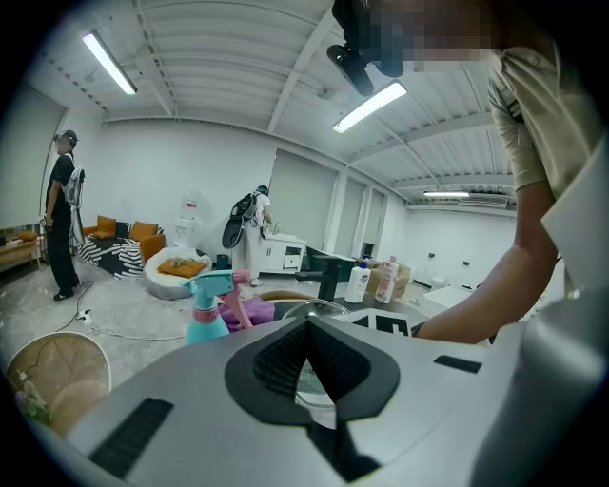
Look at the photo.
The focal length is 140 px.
I want to know how far the lid seen at (314, 309) is from the camera.
Options: 0.3 m | 0.4 m
-> 0.4 m
I want to know how far the spot at (389, 178) is from the camera.
Options: 3.4 m | 1.7 m
-> 3.4 m
I want to know how far the spot at (416, 174) is from the camera.
Options: 2.8 m | 1.8 m
-> 2.8 m
I want to know how far the spot at (325, 183) is from the camera.
Options: 13.5 m | 3.2 m | 5.2 m | 8.4 m
-> 3.2 m
